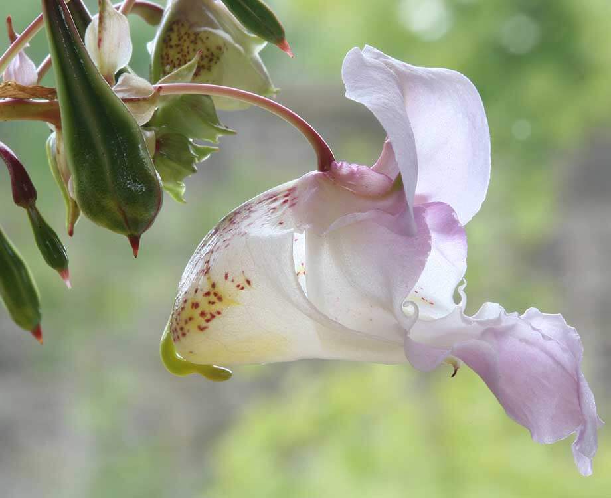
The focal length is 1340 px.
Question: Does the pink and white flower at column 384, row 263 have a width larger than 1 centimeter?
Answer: Yes.

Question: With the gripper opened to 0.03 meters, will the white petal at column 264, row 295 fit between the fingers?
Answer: Yes.

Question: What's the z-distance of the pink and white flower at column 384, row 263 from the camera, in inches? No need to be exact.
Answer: It's roughly 4 inches from the lens.

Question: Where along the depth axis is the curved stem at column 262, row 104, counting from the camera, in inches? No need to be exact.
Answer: It's about 4 inches away.

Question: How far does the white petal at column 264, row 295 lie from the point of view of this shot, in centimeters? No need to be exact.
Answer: Somewhere near 11 centimeters.

